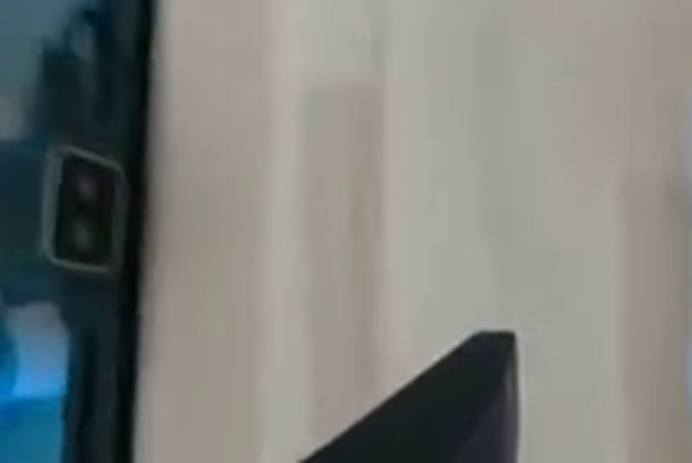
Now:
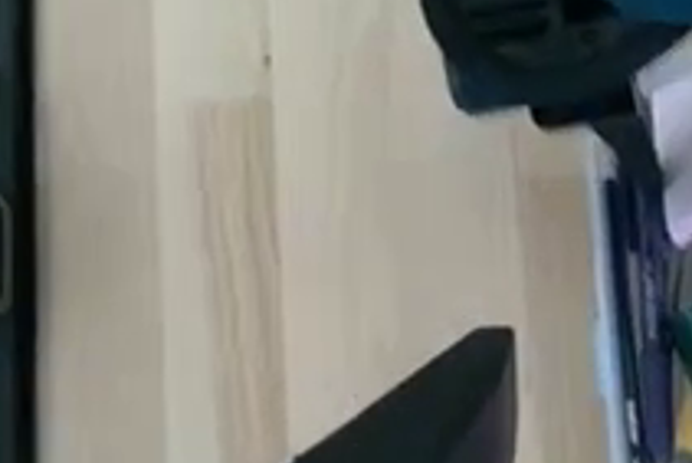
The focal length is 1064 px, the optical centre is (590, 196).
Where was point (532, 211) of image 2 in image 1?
[636, 215]
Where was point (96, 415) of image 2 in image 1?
[194, 385]
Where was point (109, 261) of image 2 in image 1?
[216, 234]
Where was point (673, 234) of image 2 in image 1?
out of view
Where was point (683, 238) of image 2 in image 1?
out of view
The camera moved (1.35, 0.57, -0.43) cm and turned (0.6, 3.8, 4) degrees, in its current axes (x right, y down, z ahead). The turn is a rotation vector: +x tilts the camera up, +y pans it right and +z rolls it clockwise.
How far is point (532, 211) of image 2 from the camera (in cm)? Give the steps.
Same point in image 1: (636, 215)
Lens distortion: small
With the camera's turn undone = (636, 215) rotated by (-0.6, -3.8, -4) degrees = (567, 225)
Shift in x = 567 - 532 = 35 px
Pixels from centre = 567 - 590 = -23 px
Depth = (focal length * move right - pixels from centre * move ahead) / shift = (1064 * 1.35 - (-23) * (-0.43)) / 35 = (1436.4 - 9.89) / 35 = 1426.51 / 35 = 40.8 cm
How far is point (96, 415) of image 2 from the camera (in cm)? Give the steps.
Same point in image 1: (194, 385)
Lens distortion: small
With the camera's turn undone = (194, 385) rotated by (-0.6, -3.8, -4) degrees = (126, 432)
Shift in x = 126 - 96 = 30 px
Pixels from centre = 126 - 590 = -464 px
Depth = (focal length * move right - pixels from centre * move ahead) / shift = (1064 * 1.35 - (-464) * (-0.43)) / 30 = (1436.4 - 199.52) / 30 = 1236.88 / 30 = 41.2 cm
